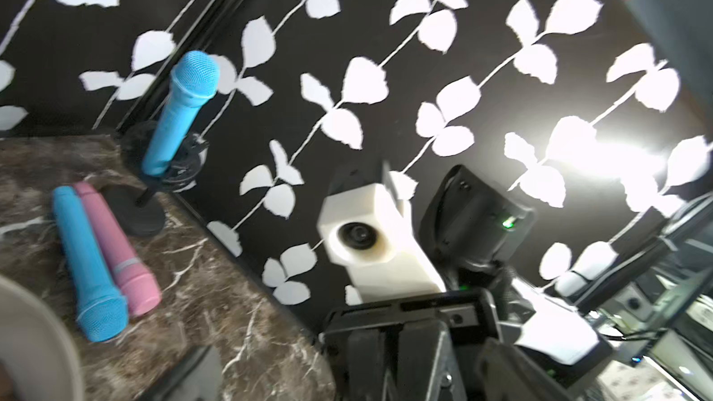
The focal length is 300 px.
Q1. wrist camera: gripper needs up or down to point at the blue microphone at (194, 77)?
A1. Up, as the camera sees it.

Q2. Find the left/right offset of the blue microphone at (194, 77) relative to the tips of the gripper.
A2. 182 millimeters to the left to line up with the blue microphone at (194, 77).

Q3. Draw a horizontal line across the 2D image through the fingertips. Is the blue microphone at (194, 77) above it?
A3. Yes.

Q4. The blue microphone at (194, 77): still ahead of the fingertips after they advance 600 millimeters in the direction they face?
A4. no

